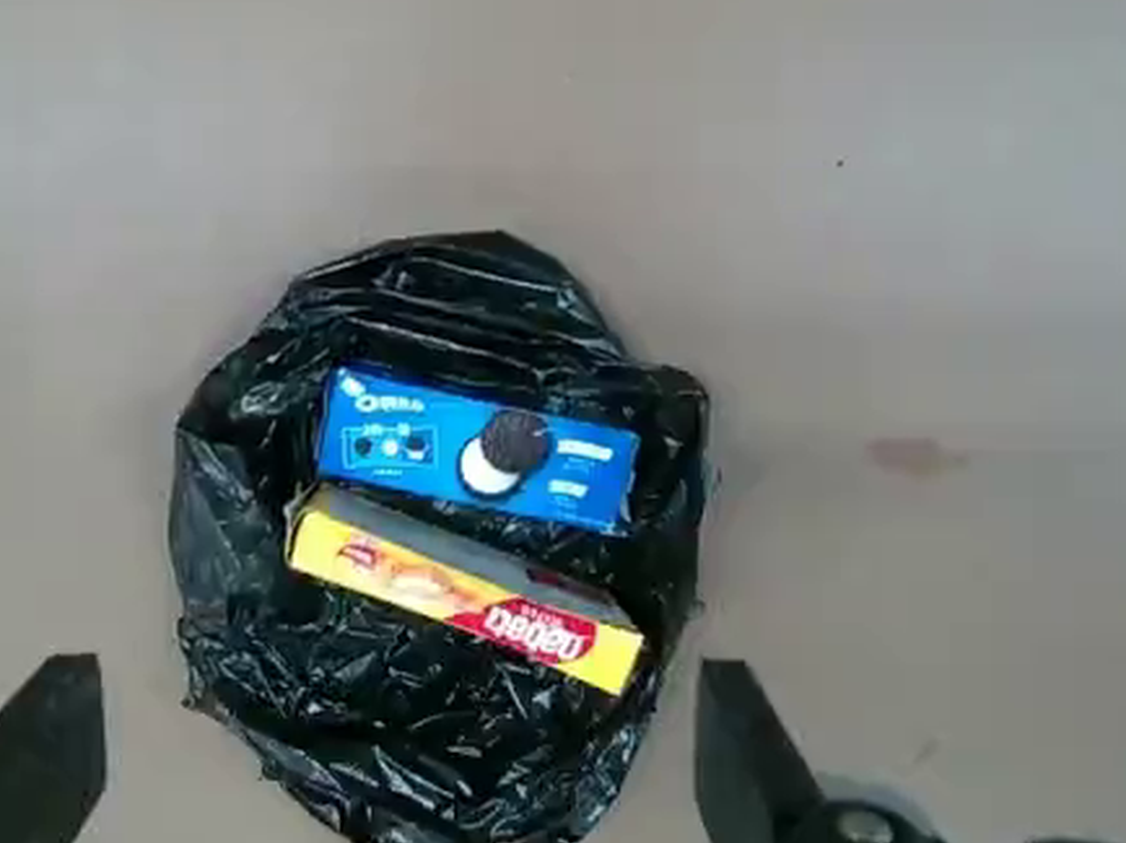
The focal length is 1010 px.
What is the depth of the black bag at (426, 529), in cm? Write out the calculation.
Real size: about 33.2 cm
Edge pixels: (231, 356), (647, 725)
Apparent size = sqrt((647 - 231)^2 + (725 - 356)^2) = 556 px
Depth = focal length * real size / apparent size = 1010 * 33.2 / 556 = 60.3 cm
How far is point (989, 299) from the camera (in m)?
0.634
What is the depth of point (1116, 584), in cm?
66.0
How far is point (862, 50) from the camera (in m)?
0.612
